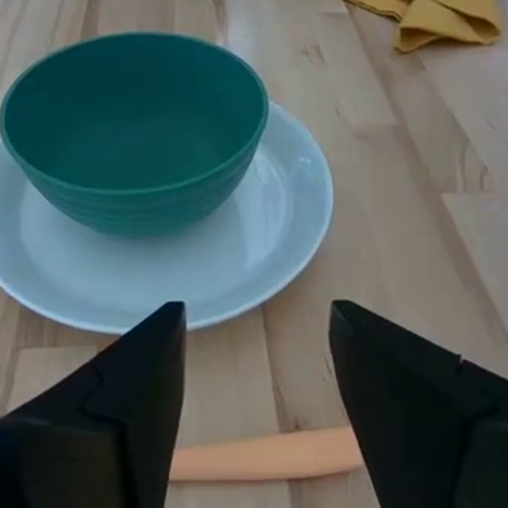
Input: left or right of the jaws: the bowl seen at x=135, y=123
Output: Going by the photo, left.
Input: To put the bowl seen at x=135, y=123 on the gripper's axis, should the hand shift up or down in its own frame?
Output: In the gripper's own frame, pointing straight at the bowl seen at x=135, y=123 requires the gripper to move up.
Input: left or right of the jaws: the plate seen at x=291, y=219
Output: Going by the photo, right.
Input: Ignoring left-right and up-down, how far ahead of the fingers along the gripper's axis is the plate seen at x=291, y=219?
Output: 19.6 cm from the fingertips.
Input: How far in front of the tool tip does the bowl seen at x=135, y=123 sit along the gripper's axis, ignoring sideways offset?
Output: That'd be 24.4 cm.
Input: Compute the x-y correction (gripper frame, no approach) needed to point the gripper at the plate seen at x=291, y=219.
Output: It's 3.4 cm right and 3.2 cm down in the gripper's frame.
